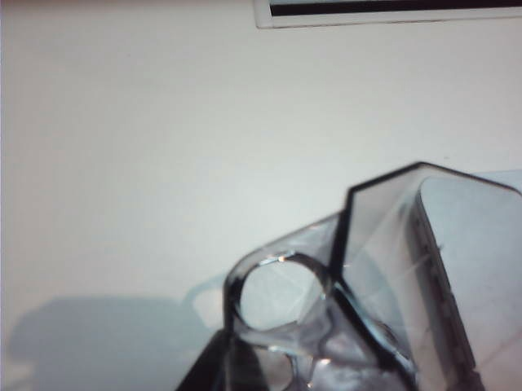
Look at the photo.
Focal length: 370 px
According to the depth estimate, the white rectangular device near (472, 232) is 20.2 cm from the camera.
